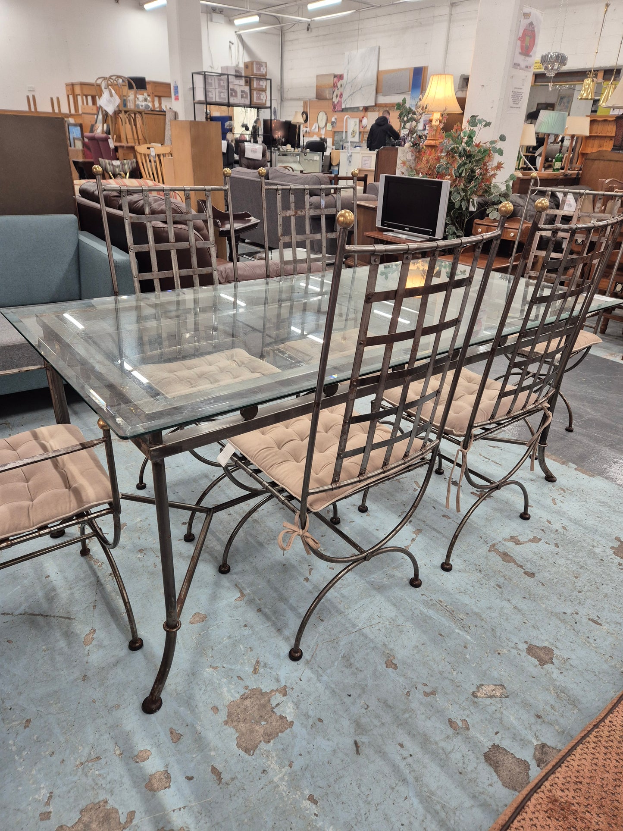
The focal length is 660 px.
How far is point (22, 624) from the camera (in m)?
1.695
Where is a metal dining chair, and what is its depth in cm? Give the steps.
Position in the image: (371, 370)
Edge pixels: (292, 659), (508, 204)
Size in the image = √((508 - 292)² + (659 - 204)²) = 504 px
Actual size ≈ 125.0 cm
Distance = focal length · actual size / size in the image = 660 · 125.0 / 504 = 163.7 cm
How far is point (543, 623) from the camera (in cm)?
178.3
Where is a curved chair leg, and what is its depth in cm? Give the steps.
Position in the image: (331, 582)
Edge pixels: (288, 652), (406, 549)
Size in the image = √((406 - 288)² + (652 - 549)²) = 157 px
Actual size ≈ 38.8 cm
Distance = focal length · actual size / size in the image = 660 · 38.8 / 157 = 163.1 cm
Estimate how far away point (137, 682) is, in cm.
156.4
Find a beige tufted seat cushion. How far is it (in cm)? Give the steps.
Position in the image: (293, 453)
Edge pixels: (240, 451), (418, 449)
Size in the image = √((418 - 240)² + (451 - 449)²) = 178 px
Actual size ≈ 46.1 cm
Distance = focal length · actual size / size in the image = 660 · 46.1 / 178 = 170.9 cm
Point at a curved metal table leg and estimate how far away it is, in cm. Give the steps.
Position in the image: (167, 584)
Edge pixels: (157, 711), (162, 459)
Size in the image = √((162 - 157)² + (711 - 459)²) = 252 px
Actual size ≈ 56.7 cm
Distance = focal length · actual size / size in the image = 660 · 56.7 / 252 = 148.5 cm
